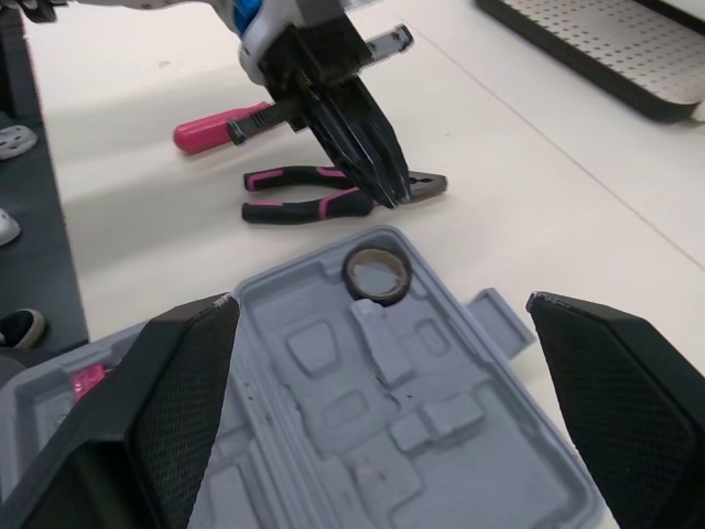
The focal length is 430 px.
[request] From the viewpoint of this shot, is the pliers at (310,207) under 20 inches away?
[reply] yes
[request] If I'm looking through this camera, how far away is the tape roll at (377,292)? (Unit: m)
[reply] It's about 0.276 meters away.
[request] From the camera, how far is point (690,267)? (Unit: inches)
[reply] Point (690,267) sits about 12.2 inches away.
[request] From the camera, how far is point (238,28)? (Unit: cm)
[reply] 24.0 centimeters.
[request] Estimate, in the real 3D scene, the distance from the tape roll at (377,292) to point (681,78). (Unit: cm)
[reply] Approximately 38.6 centimeters.
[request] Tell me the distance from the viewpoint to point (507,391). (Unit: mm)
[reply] Estimated at 237 millimeters.
